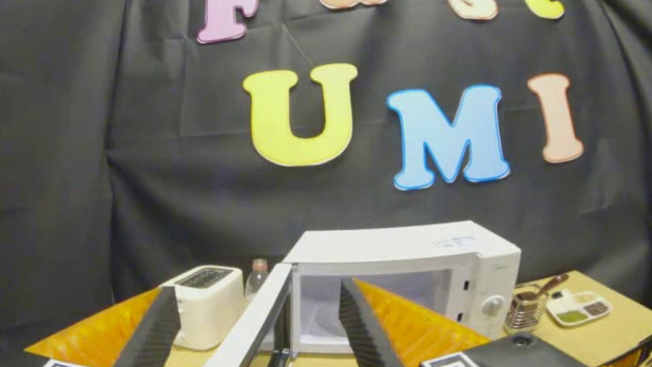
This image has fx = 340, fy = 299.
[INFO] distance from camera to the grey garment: not in this picture
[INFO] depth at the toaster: 63.4 cm
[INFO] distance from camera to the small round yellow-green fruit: not in this picture
